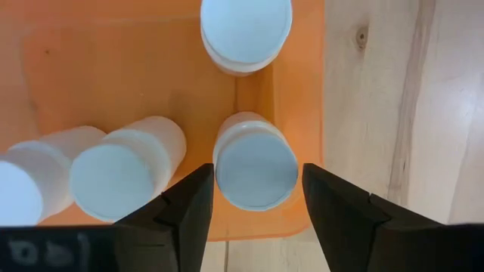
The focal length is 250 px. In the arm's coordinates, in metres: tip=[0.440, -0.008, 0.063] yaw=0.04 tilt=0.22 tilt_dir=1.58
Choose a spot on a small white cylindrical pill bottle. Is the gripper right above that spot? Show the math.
Small white cylindrical pill bottle: at (255, 162)
Going straight down, the gripper lands at: (264, 177)
Offset right in the picture ≈ -0.004 m
Offset up in the picture ≈ 0.008 m
Picture right, in the arm's axes = (cos(yaw), sin(yaw)) = (cos(0.04), sin(0.04)) = (0.999, 0.040)
Picture up, in the arm's axes = (-sin(yaw), cos(yaw)) = (-0.040, 0.999)
Move = offset right · picture right + offset up · picture up = -0.004 · (0.999, 0.040) + 0.008 · (-0.040, 0.999) = (-0.004, 0.008) m
New position = tip + move = (0.440, -0.008) + (-0.004, 0.008) = (0.436, 0.000) m
Distance to move = √((-0.004)² + 0.008²) = 0.009 m
Lined up (within 0.02 m)? 0.009 < 0.02, so yes
